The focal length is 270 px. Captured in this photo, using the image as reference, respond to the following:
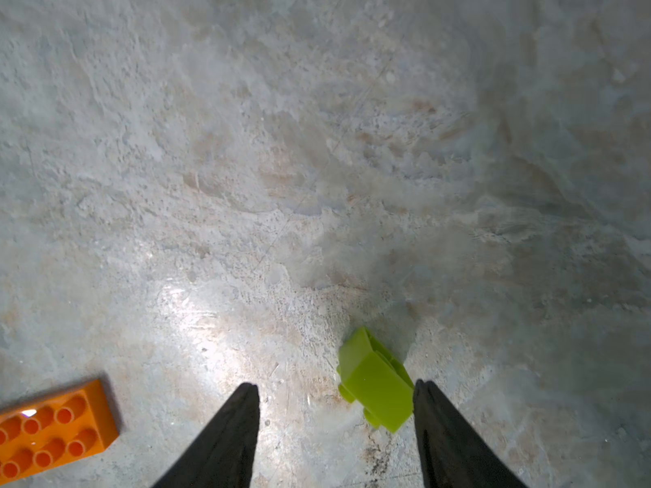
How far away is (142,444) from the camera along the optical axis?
14.7 cm

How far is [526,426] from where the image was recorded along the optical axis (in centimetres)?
15.3

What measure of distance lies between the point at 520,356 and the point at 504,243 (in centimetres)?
6.0

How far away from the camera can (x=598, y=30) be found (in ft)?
0.441

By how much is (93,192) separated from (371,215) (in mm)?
136

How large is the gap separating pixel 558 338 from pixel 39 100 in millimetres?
285

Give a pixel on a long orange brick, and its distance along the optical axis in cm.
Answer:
(38,434), 13.8 cm

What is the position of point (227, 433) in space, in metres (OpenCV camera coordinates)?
(-0.027, 0.049, 0.077)

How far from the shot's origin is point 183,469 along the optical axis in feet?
0.206

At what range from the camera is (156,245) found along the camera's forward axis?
0.451 ft

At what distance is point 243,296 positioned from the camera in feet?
0.463

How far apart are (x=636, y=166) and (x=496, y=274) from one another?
0.302ft

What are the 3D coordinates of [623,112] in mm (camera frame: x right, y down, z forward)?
(155, -64, 139)

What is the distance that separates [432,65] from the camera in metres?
0.134

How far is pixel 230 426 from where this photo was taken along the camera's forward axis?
0.259 ft

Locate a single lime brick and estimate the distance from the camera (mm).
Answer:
(374, 382), 119 mm
